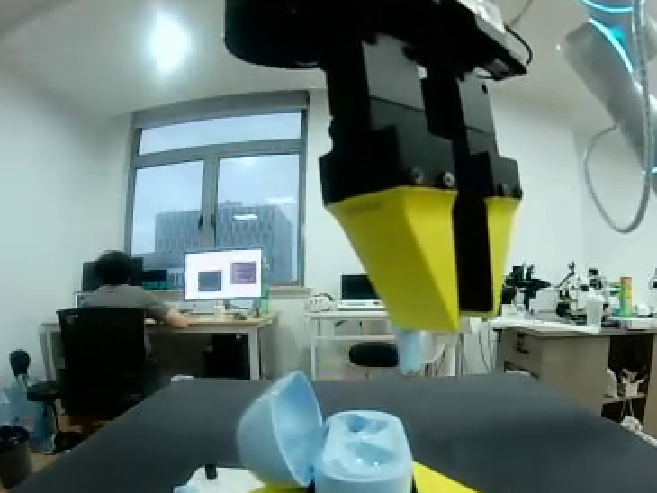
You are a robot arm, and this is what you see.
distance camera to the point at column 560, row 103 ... 8.5 ft
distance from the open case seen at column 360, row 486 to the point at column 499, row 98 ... 10.7 ft
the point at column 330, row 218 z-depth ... 9.5 ft
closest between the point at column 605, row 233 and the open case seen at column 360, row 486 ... the open case seen at column 360, row 486
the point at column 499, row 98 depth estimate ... 8.9 ft
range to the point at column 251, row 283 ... 8.0 ft
